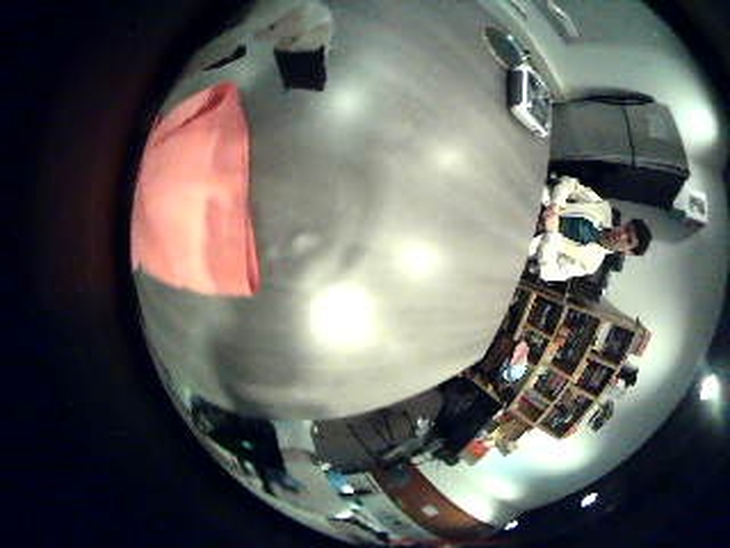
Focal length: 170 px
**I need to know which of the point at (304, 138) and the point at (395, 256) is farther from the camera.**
The point at (395, 256).

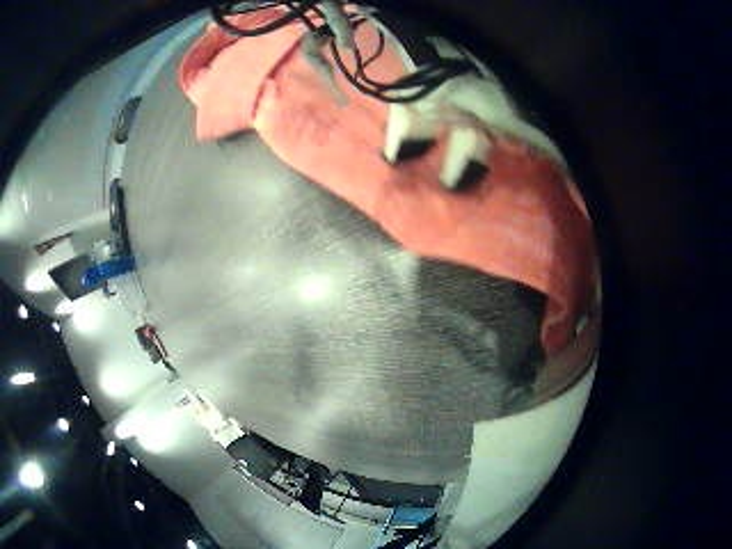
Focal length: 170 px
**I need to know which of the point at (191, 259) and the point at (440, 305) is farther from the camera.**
The point at (191, 259).

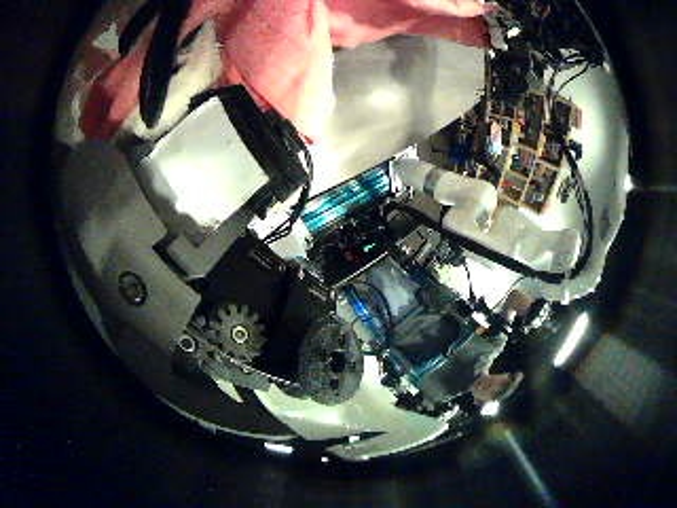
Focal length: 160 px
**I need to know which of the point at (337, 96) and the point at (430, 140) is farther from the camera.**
The point at (430, 140).

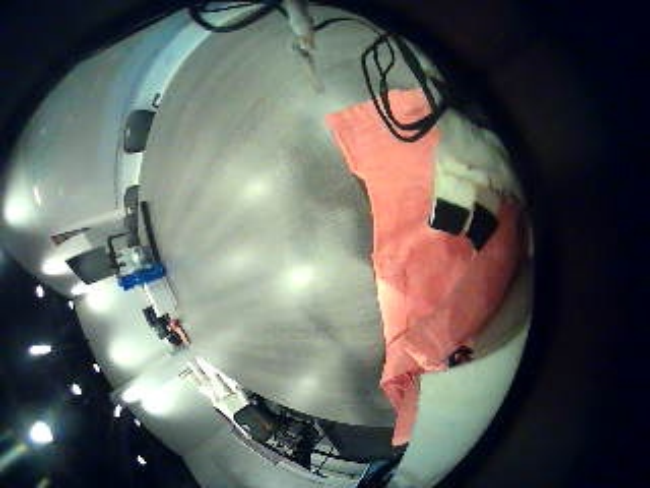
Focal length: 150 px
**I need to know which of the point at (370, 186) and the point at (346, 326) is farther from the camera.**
The point at (346, 326).

